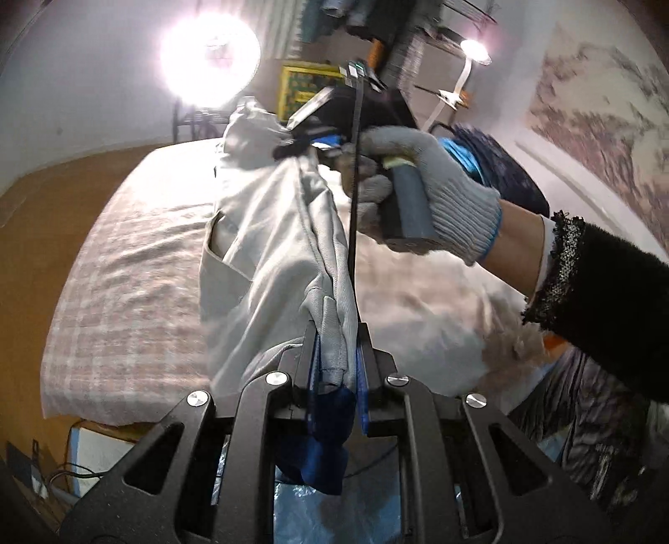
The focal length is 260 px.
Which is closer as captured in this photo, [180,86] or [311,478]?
[311,478]

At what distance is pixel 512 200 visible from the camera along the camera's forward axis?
1.730 feet

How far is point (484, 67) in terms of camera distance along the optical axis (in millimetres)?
1256

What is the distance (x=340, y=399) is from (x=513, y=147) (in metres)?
1.741

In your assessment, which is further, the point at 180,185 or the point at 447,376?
the point at 180,185

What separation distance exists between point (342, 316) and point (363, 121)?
0.505 feet

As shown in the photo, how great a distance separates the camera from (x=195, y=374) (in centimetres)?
18.8

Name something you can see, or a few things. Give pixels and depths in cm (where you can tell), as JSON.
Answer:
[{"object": "pale grey work jacket", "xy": [267, 234]}, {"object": "bed", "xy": [125, 251], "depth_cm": 26.6}]

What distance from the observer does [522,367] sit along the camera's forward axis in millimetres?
246

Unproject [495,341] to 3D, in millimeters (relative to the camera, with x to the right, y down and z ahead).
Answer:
(182, 87, 248)

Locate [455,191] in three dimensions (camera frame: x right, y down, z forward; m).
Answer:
(0.094, -0.058, 0.185)

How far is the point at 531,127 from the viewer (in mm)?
1041

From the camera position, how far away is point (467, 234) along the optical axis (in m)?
0.191

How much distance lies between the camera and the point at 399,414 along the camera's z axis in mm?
71

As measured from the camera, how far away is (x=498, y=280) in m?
0.346

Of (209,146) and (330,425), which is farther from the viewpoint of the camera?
(209,146)

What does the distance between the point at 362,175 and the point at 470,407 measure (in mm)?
175

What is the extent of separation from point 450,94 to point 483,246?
1273mm
